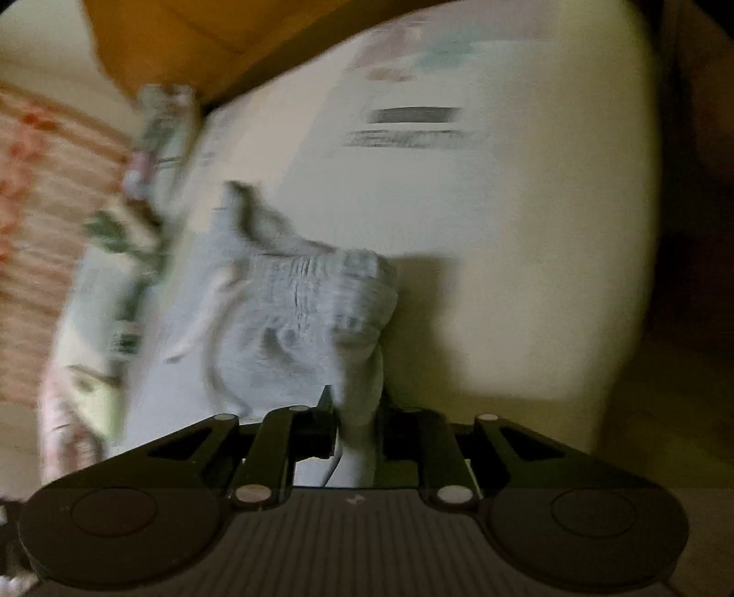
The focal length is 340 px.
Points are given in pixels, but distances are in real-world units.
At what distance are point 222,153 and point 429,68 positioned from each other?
0.451 meters

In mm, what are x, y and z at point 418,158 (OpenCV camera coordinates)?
(31, -82, 163)

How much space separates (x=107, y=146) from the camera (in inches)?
64.32

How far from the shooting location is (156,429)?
392 mm

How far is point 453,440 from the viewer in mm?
79

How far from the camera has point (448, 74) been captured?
0.164 m

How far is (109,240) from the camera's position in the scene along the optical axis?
0.510 metres

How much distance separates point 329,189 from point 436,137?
0.273ft

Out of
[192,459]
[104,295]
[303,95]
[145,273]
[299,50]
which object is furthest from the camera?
[104,295]

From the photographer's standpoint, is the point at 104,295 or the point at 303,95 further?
the point at 104,295

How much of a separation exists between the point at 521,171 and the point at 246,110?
1.841 ft

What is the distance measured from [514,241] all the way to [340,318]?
0.240 feet

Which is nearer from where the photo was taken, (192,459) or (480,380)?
(192,459)

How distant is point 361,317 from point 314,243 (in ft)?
0.314

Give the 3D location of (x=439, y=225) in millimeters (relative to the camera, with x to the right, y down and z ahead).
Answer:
(35, -40, 144)

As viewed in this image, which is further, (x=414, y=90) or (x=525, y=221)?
(x=414, y=90)

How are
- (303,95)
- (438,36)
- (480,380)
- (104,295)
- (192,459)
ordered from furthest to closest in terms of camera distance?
(104,295)
(303,95)
(438,36)
(480,380)
(192,459)

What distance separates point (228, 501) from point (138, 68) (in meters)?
1.227

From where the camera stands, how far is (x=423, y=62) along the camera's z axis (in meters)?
0.184

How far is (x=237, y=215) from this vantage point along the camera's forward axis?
28.5cm

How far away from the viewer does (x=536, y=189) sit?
0.372 ft

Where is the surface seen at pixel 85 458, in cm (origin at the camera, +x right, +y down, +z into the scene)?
(-97.6, 50.9, 84.5)

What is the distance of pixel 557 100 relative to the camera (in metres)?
0.113
